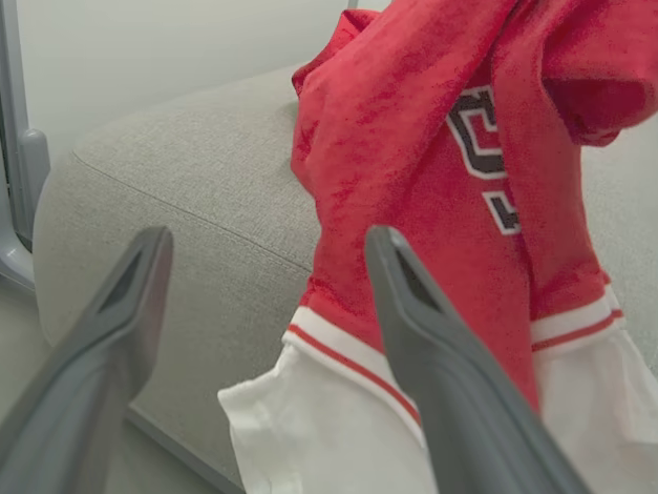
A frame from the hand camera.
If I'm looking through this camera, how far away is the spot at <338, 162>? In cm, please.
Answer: 21.5 cm.
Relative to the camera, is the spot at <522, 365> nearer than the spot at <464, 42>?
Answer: Nope.
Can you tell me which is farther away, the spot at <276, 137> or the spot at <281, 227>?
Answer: The spot at <276, 137>.
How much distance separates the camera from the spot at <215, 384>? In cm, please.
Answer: 40.5 cm.
